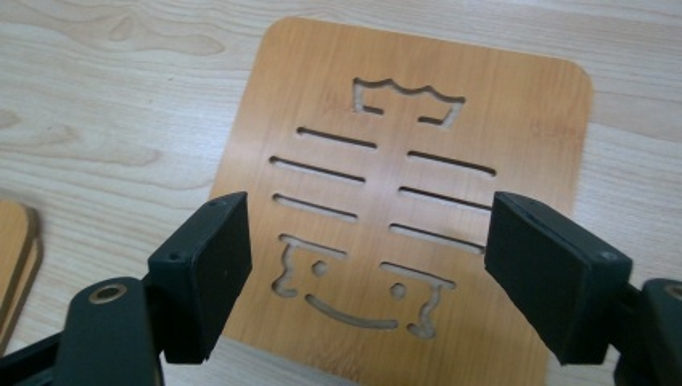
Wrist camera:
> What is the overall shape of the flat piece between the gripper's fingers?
Square with rounded corners
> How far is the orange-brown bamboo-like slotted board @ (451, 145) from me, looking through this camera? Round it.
6 inches
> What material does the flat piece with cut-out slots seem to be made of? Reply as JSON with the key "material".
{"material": "wood or bamboo"}
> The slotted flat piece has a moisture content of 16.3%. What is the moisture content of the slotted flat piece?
The slotted flat piece has a moisture content of 16.3%.
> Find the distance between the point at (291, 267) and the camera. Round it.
6 inches
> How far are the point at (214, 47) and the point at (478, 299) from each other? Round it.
6 inches
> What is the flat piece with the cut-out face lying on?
A pale wood-grain surface
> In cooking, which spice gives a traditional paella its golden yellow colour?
Saffron
